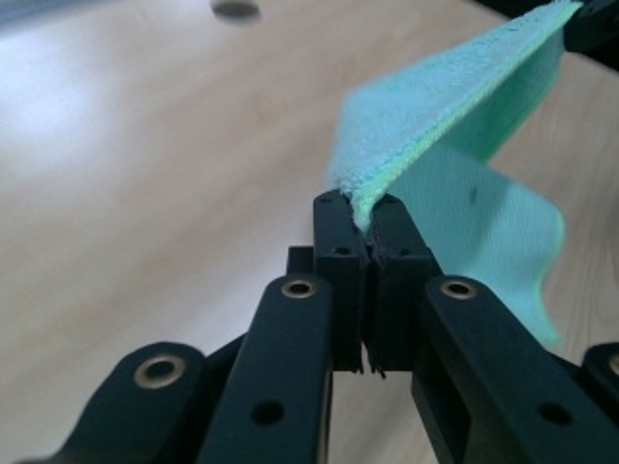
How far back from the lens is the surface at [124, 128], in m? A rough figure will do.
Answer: 0.31
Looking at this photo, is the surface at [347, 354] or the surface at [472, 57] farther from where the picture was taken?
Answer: surface at [472, 57]
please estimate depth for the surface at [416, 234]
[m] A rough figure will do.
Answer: 0.09
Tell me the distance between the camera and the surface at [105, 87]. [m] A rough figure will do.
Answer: 0.34
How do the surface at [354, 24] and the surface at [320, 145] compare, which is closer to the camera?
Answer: surface at [320, 145]
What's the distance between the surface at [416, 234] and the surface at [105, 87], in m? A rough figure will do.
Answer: 0.33
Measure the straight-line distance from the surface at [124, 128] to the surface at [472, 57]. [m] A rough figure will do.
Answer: 0.24
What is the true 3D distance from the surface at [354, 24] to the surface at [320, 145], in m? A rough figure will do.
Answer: 0.20
